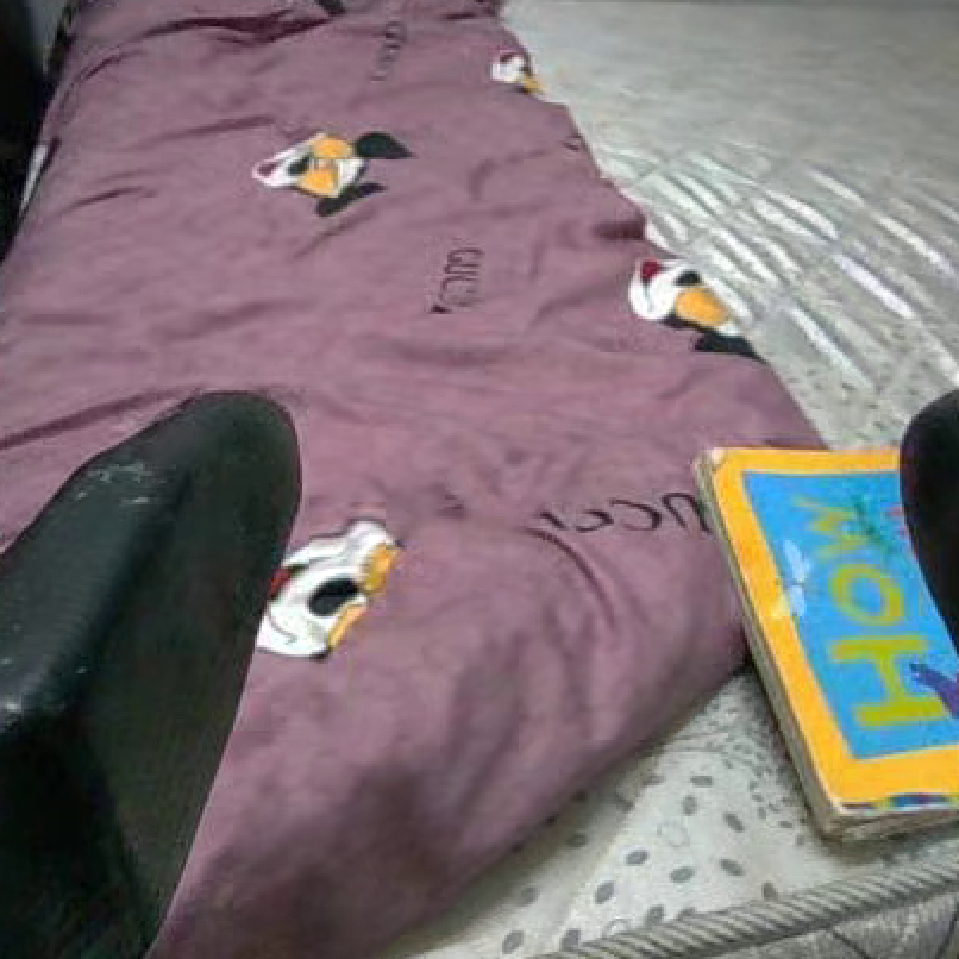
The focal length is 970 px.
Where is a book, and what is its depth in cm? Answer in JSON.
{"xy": [895, 755], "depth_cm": 35.2}
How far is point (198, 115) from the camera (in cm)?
84.8
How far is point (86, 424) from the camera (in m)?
0.490
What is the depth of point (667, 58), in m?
1.209
